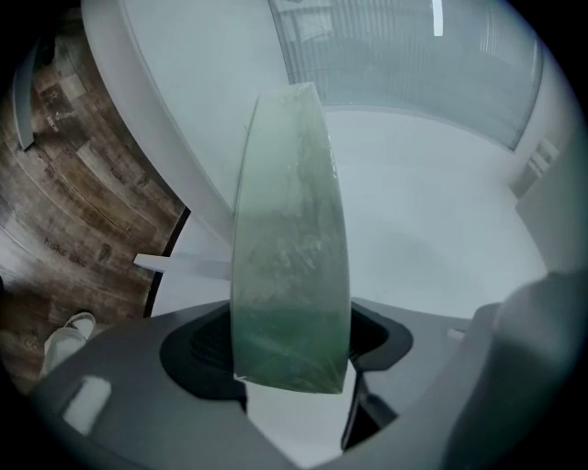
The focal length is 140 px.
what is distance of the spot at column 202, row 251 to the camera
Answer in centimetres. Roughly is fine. roughly 51 centimetres
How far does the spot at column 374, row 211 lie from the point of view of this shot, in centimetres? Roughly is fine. roughly 48 centimetres
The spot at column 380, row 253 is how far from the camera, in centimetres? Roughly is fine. roughly 40 centimetres
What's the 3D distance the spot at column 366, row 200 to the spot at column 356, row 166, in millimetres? roughly 228 millimetres
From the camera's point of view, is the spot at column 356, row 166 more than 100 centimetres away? nope
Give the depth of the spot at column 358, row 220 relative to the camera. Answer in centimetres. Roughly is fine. roughly 47 centimetres
